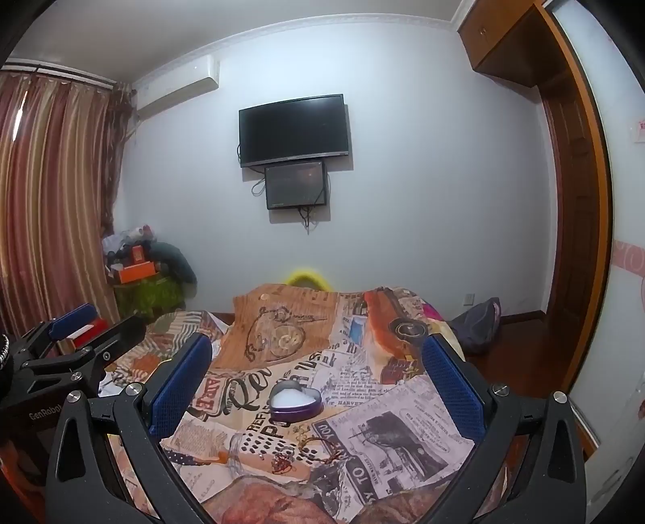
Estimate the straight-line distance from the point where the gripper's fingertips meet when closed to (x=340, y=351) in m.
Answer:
0.551

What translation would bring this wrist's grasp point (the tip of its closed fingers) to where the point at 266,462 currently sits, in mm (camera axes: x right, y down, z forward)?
(-71, 249, 144)

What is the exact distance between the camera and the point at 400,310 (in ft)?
2.903

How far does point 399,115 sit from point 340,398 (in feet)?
5.428

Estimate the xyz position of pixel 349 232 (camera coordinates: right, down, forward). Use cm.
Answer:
(22.9, -21.9, 161.3)

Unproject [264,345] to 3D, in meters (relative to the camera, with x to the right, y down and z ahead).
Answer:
(-0.164, 0.262, 0.785)

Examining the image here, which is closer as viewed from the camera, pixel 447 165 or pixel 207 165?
pixel 447 165

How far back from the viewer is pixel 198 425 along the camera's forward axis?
35.5 centimetres

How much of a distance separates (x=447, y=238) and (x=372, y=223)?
1.772 feet

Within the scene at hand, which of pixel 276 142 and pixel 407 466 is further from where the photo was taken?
pixel 276 142

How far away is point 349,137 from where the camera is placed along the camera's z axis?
4.789 feet

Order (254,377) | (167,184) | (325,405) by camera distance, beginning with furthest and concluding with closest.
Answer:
(167,184)
(254,377)
(325,405)

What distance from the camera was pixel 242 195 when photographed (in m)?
1.652

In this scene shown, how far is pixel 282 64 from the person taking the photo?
1.380 m

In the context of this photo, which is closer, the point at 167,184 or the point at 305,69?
the point at 305,69

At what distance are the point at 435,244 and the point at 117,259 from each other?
2.312 m

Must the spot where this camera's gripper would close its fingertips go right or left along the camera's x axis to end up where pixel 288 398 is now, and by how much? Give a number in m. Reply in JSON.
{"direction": "left", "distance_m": 0.052}

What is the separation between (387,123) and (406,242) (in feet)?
2.666

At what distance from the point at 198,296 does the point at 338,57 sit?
2.146m

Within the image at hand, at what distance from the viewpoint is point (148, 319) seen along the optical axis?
143.7cm

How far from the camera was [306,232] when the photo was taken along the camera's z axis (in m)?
1.652

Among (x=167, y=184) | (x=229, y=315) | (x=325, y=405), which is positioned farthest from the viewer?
(x=167, y=184)

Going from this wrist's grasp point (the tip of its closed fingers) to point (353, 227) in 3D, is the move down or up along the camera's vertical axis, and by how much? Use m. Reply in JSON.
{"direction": "up", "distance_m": 0.287}

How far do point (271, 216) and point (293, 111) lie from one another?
29.18 inches

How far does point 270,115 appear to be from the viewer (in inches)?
56.28

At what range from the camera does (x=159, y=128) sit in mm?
1612

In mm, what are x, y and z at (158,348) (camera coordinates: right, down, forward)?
(-726, 383, 954)
